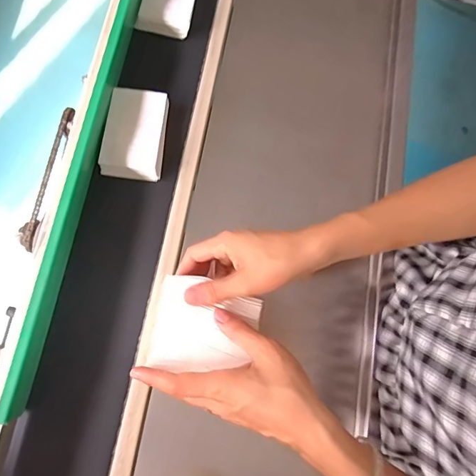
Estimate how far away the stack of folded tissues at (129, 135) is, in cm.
50.9
